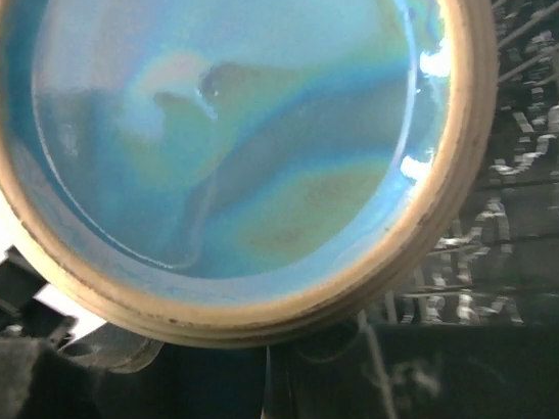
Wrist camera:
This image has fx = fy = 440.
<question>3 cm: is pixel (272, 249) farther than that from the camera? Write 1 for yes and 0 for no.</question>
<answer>1</answer>
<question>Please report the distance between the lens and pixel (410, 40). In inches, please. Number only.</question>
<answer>2.6</answer>
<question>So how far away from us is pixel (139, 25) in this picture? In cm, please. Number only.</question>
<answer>6.3</answer>
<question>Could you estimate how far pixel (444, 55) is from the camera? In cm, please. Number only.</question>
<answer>6.7</answer>
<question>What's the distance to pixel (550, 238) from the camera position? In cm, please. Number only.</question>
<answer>31.4</answer>
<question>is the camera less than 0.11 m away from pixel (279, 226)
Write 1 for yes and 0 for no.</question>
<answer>1</answer>
